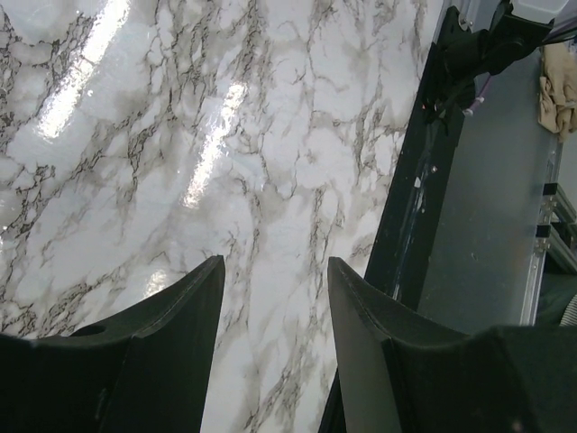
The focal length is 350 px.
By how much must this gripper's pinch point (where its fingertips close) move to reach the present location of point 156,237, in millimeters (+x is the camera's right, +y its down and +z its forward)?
(-108, -4, 149)

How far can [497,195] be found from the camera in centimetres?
68.3

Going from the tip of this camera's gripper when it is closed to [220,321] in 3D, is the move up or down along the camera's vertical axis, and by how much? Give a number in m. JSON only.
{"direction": "down", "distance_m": 0.076}

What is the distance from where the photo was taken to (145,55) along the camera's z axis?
0.965ft

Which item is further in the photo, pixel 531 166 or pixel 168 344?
pixel 531 166

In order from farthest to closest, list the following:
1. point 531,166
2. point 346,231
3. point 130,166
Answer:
1. point 531,166
2. point 346,231
3. point 130,166

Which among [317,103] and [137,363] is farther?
[317,103]

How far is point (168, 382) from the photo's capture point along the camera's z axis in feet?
0.265

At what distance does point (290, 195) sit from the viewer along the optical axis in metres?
0.384

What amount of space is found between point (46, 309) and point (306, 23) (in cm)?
37.8

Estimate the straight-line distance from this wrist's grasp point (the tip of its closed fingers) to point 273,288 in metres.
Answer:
0.227

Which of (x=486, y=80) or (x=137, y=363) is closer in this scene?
(x=137, y=363)

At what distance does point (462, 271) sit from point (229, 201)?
45.1 centimetres

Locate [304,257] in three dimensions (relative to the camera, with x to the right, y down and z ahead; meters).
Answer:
(0.015, 0.041, 0.395)

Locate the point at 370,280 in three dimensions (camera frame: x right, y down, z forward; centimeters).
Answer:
(10.4, 7.9, 46.2)

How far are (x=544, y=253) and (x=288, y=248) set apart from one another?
0.734m

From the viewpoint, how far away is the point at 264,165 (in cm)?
36.5

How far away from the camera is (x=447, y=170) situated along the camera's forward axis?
0.574m

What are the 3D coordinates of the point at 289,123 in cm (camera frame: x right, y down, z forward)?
(-0.1, -10.6, 38.5)

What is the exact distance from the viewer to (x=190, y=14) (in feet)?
1.042

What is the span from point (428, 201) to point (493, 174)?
23.2 cm

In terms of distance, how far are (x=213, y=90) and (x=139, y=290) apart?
0.191m

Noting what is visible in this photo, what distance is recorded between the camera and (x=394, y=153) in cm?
49.4

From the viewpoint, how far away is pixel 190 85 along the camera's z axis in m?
0.318

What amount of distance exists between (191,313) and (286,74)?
339 millimetres

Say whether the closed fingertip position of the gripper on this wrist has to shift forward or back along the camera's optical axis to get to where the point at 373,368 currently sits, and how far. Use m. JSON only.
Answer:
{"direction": "back", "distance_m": 0.080}

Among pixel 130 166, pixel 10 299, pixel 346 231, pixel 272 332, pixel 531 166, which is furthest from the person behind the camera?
pixel 531 166
